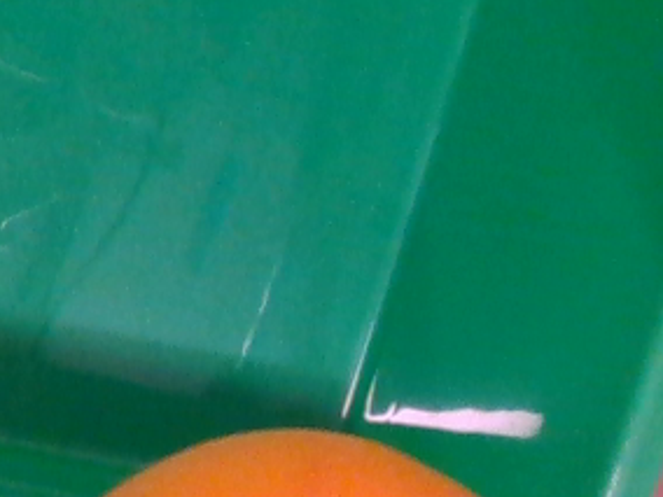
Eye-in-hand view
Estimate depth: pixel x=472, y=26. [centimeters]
38.6cm
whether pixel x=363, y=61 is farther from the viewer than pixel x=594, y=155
yes
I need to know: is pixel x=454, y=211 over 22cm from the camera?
yes
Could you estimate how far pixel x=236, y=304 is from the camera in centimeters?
39.8cm
